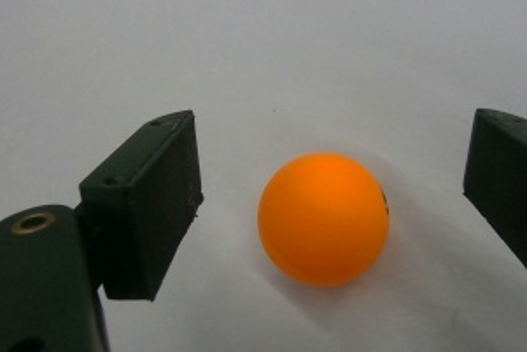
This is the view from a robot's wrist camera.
> Set the gripper width for the orange ball located at [323, 216]: how wide is it? Give it in millimetres. A rough figure will do.
37
